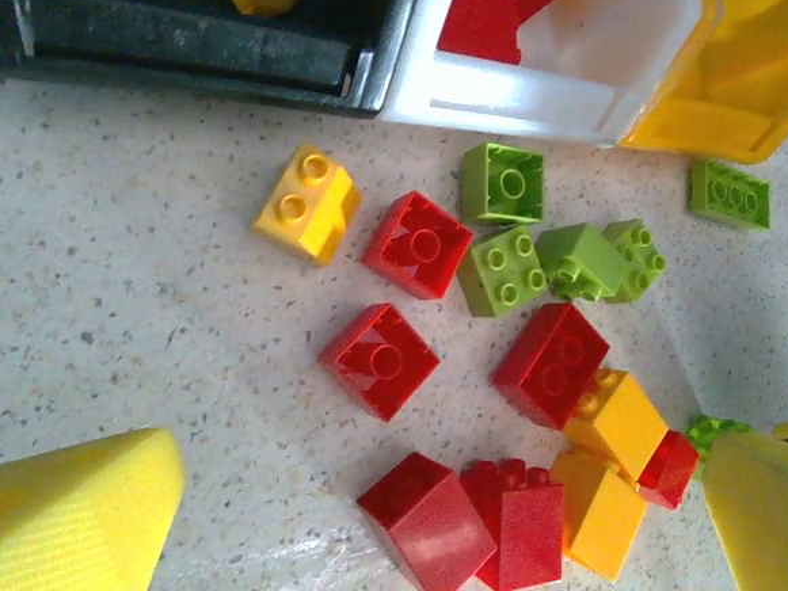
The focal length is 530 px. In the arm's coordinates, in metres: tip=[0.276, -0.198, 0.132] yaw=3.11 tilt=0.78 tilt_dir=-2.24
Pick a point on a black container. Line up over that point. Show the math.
Black container: at (95, 11)
Going straight down, the gripper lands at: (280, 391)
Error right in the image ≈ -0.064 m
Error up in the image ≈ 0.109 m
Image right, in the arm's axes = (cos(yaw), sin(yaw)) = (cos(3.11), sin(3.11)) = (-1.000, 0.032)
Image up, in the arm's axes = (-sin(yaw), cos(yaw)) = (-0.032, -1.000)
Move = error right × image right + error up × image up = -0.064 × (-1.000, 0.032) + 0.109 × (-0.032, -1.000) = (0.061, -0.111) m
New position = tip + move = (0.276, -0.198) + (0.061, -0.111) = (0.337, -0.309) m
Length of the move = √(0.061² + (-0.111)²) = 0.127 m
Lined up before the move (within 0.02 m)? 0.127 ≥ 0.02, so no
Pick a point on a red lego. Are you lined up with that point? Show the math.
Red lego: at (417, 248)
Going straight down, the gripper lands at: (280, 391)
Error right in the image ≈ 0.047 m
Error up in the image ≈ 0.055 m
Image right, in the arm's axes = (cos(yaw), sin(yaw)) = (cos(3.11), sin(3.11)) = (-1.000, 0.032)
Image up, in the arm's axes = (-sin(yaw), cos(yaw)) = (-0.032, -1.000)
Move = error right × image right + error up × image up = 0.047 × (-1.000, 0.032) + 0.055 × (-0.032, -1.000) = (-0.049, -0.053) m
New position = tip + move = (0.276, -0.198) + (-0.049, -0.053) = (0.227, -0.251) m
Length of the move = √((-0.049)² + (-0.053)²) = 0.072 m
Lined up (within 0.02 m)? 0.072 ≥ 0.02, so no
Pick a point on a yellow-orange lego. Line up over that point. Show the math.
Yellow-orange lego: at (315, 201)
Going straight down, the gripper lands at: (280, 391)
Error right in the image ≈ 0.003 m
Error up in the image ≈ 0.066 m
Image right, in the arm's axes = (cos(yaw), sin(yaw)) = (cos(3.11), sin(3.11)) = (-1.000, 0.032)
Image up, in the arm's axes = (-sin(yaw), cos(yaw)) = (-0.032, -1.000)
Move = error right × image right + error up × image up = 0.003 × (-1.000, 0.032) + 0.066 × (-0.032, -1.000) = (-0.005, -0.066) m
New position = tip + move = (0.276, -0.198) + (-0.005, -0.066) = (0.271, -0.264) m
Length of the move = √((-0.005)² + (-0.066)²) = 0.066 m
Lined up before the move (within 0.02 m)? 0.066 ≥ 0.02, so no
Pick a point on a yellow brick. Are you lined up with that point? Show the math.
Yellow brick: at (604, 515)
Going straight down, the gripper lands at: (280, 391)
Error right in the image ≈ 0.133 m
Error up in the image ≈ -0.057 m
Image right, in the arm's axes = (cos(yaw), sin(yaw)) = (cos(3.11), sin(3.11)) = (-1.000, 0.032)
Image up, in the arm's axes = (-sin(yaw), cos(yaw)) = (-0.032, -1.000)
Move = error right × image right + error up × image up = 0.133 × (-1.000, 0.032) + (-0.057) × (-0.032, -1.000) = (-0.131, 0.061) m
New position = tip + move = (0.276, -0.198) + (-0.131, 0.061) = (0.145, -0.137) m
Length of the move = √((-0.131)² + 0.061²) = 0.145 m
Lined up (within 0.02 m)? 0.145 ≥ 0.02, so no
